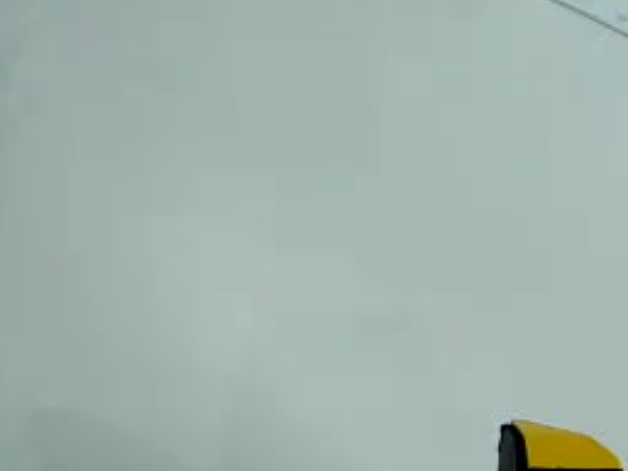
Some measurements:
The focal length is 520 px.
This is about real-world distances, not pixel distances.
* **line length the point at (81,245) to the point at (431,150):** 7.6 in
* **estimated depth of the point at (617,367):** 8.1 in
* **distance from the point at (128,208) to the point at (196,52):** 5.8 in
